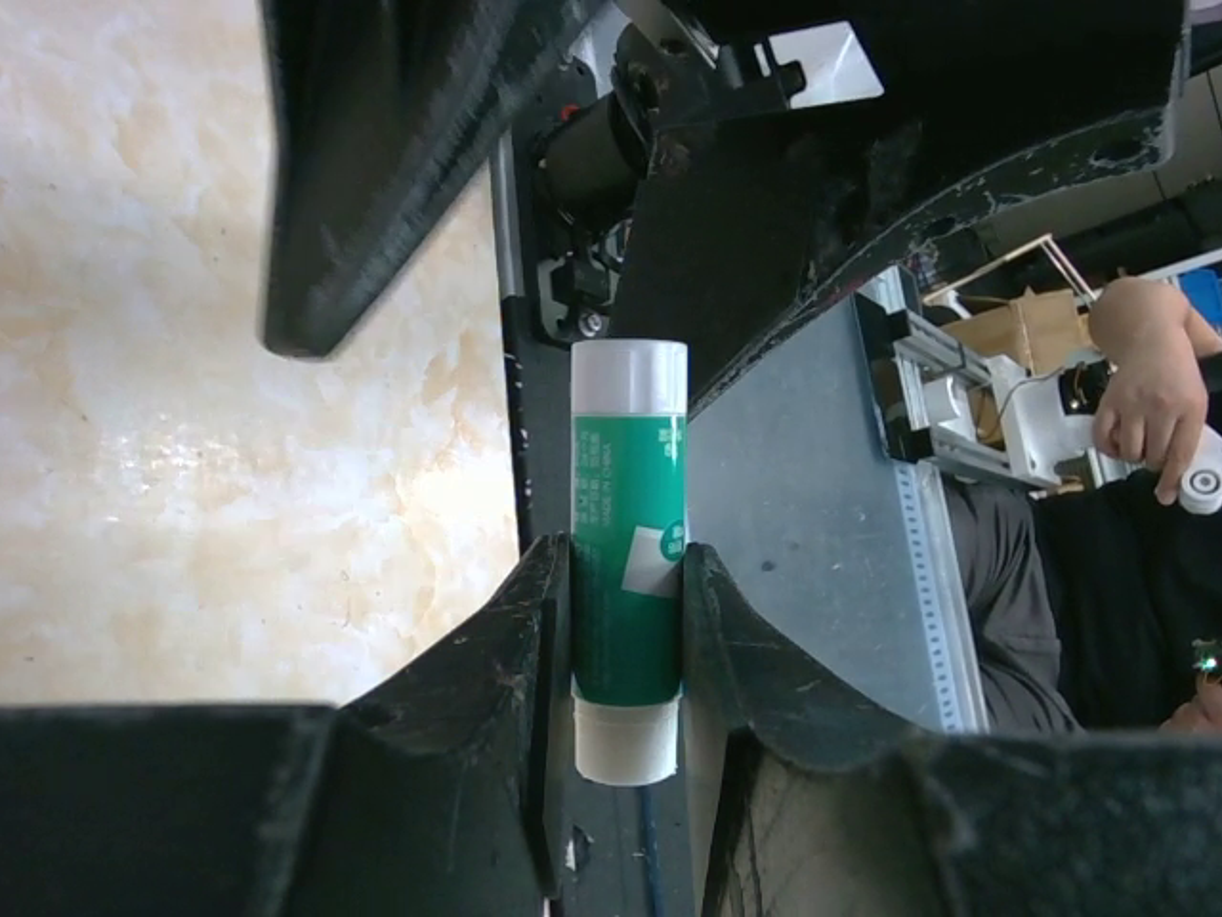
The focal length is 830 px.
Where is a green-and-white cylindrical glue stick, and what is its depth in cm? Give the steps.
Position in the image: (631, 373)
Edges: (629, 341), (629, 786)
Apparent span = 786 - 341 = 445 px
Physical span ≈ 7.3 cm
Distance from the camera = focal length × physical span / apparent span = 830 × 7.3 / 445 = 13.6 cm
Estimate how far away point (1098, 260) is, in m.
4.364
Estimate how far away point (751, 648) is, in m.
0.094
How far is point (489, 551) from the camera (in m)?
0.379
